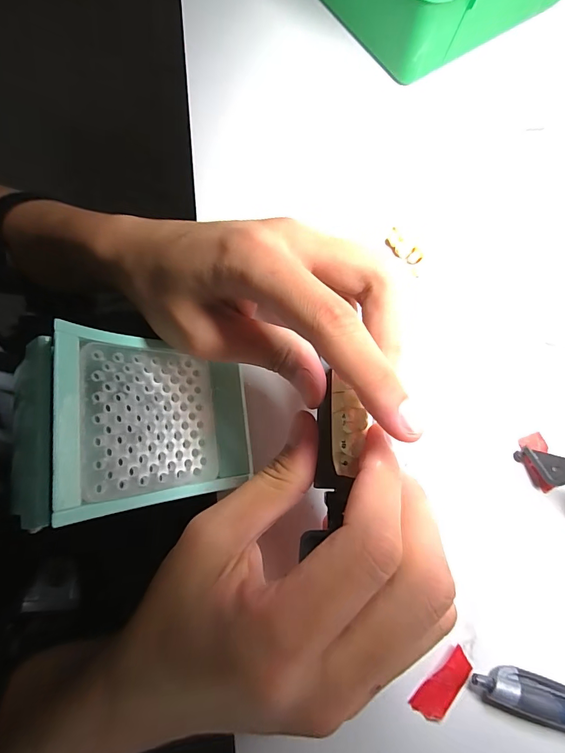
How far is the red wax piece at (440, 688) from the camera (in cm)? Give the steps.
Opposite edges: (464, 650), (415, 712)
True span ≈ 3.7 cm
Apparent span = √((464 - 415)² + (712 - 650)²) = 79 px
Focal length ≈ 380 px
Depth = focal length × true span / apparent span = 380 × 3.7 / 79 = 17.8 cm
